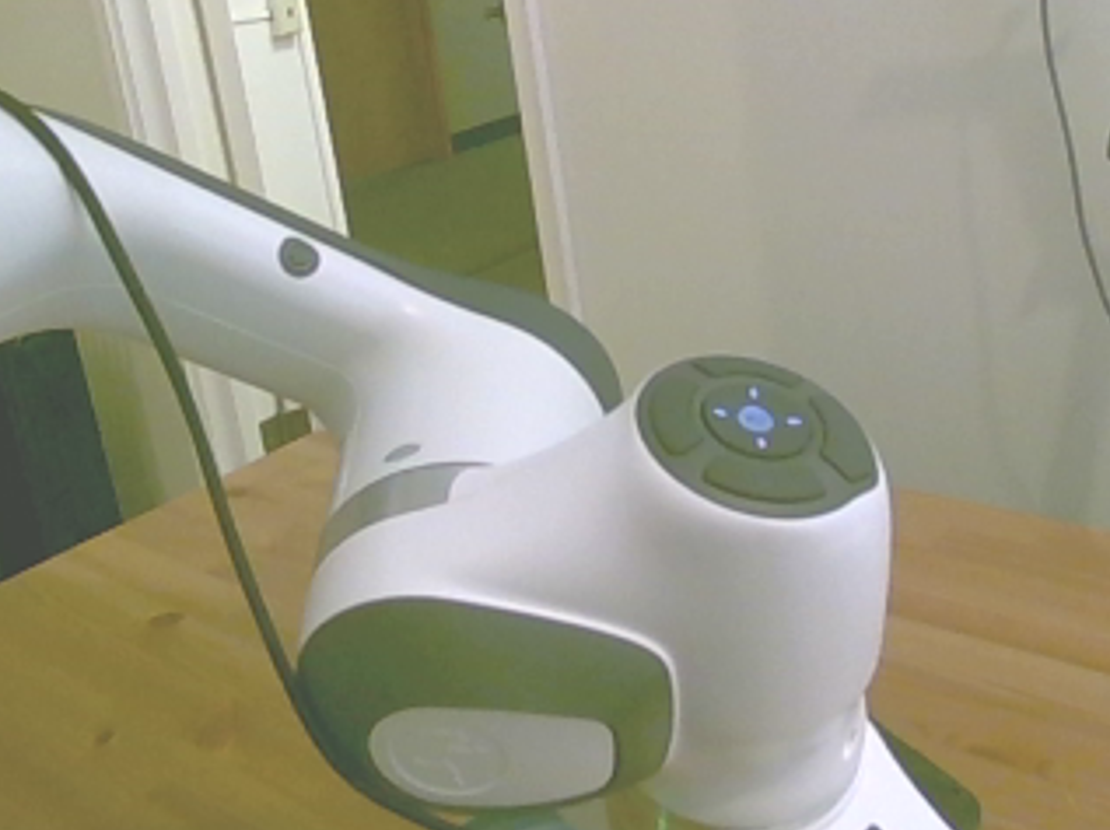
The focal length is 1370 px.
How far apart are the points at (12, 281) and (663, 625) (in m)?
0.20
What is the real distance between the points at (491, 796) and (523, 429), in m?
0.11
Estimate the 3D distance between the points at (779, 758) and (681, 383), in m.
0.12
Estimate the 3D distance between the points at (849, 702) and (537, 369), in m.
0.14
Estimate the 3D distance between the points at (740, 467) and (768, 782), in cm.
11.4
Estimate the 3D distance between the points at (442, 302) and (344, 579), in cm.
11.4
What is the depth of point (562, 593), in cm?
37.7
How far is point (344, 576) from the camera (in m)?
0.39
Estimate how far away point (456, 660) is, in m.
0.37
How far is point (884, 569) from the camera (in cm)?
39.1
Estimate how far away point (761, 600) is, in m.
0.37
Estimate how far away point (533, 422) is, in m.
0.44
